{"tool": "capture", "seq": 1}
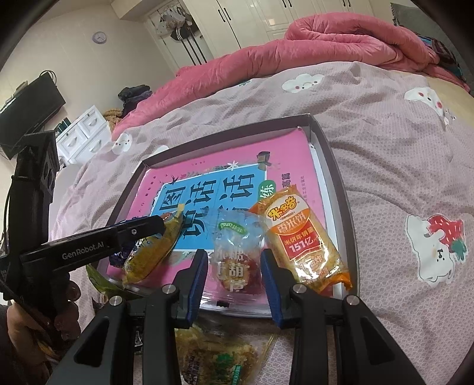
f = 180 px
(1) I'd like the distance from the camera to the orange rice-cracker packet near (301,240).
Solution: 0.118m
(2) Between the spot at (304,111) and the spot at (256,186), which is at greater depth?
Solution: the spot at (304,111)
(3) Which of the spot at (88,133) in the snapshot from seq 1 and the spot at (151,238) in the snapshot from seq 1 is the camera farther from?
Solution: the spot at (88,133) in the snapshot from seq 1
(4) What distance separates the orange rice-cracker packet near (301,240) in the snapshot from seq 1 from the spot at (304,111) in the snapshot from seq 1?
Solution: 0.213m
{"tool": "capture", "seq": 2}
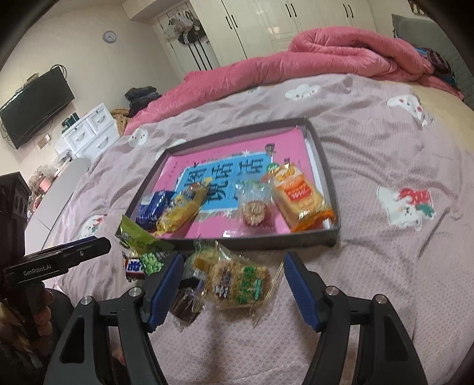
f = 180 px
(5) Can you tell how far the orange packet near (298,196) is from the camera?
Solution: 0.176m
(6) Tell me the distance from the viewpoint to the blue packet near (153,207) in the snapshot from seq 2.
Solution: 0.254m
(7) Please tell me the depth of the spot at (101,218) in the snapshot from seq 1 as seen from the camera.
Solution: 0.308m
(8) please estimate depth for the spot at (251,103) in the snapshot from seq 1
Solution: 0.314m
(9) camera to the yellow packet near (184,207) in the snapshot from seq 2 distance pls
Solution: 0.232m
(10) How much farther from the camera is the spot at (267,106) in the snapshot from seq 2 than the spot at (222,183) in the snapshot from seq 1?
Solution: 0.158m
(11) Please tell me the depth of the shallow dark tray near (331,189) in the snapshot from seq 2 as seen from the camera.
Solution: 0.169m
